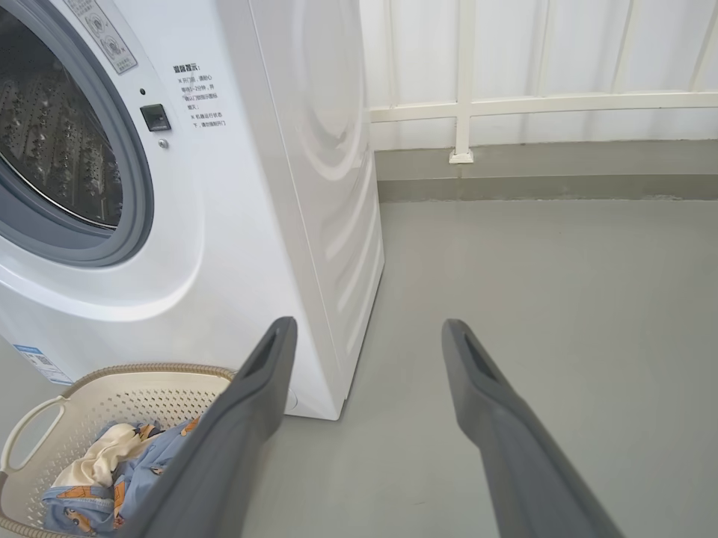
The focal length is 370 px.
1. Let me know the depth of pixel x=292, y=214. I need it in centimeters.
37.5 centimeters
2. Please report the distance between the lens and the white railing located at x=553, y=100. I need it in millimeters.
966 millimeters
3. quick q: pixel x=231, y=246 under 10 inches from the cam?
No
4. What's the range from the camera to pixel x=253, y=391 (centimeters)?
8.0 centimeters
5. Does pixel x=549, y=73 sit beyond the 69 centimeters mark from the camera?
Yes
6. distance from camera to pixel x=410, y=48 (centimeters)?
102.2 centimeters
